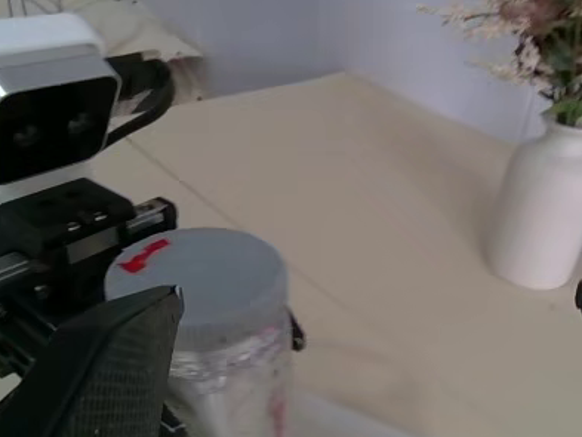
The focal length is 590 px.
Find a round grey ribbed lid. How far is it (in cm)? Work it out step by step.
Position in the image: (231, 277)
Edges: (105, 289), (286, 289)
Span in pixels = 286 − 105 = 181 px
Physical span ≈ 5.1 cm
Depth = focal length × physical span ÷ span in pixels = 590 × 5.1 ÷ 181 = 16.6 cm
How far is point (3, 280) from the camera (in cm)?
17.5
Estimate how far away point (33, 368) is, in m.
0.069
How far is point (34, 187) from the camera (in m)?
0.192
